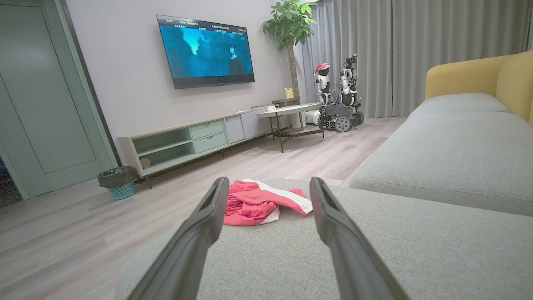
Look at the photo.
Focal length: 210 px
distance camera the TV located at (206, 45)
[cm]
240.5 centimetres.
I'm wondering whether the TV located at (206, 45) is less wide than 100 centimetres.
Yes.
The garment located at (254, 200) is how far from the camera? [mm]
468 millimetres.
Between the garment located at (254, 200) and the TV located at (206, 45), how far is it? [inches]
100.7 inches.
